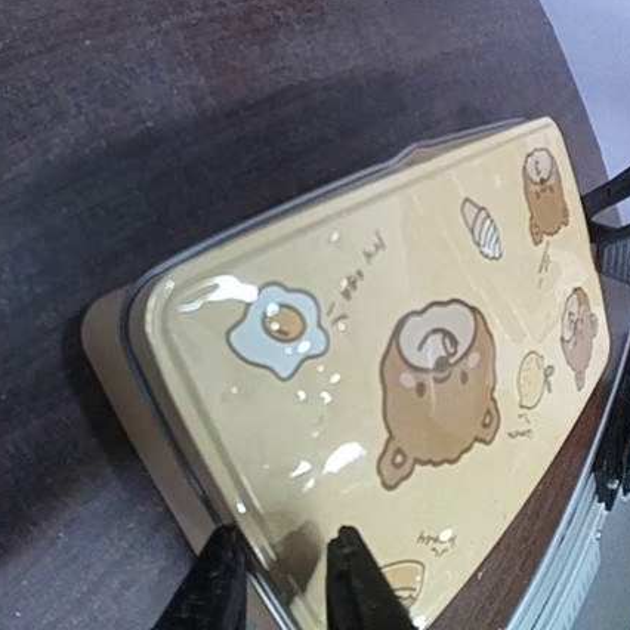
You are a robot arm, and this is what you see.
### To center the gripper on the lid at 376,363, go left or right?
right

### How far past the fingertips, in the pointing direction, is the lid at 376,363?
0.030 metres

### Determine the vertical component, in the gripper camera image, of the lid at 376,363's offset from the gripper's pointing line.
up by 0.026 metres

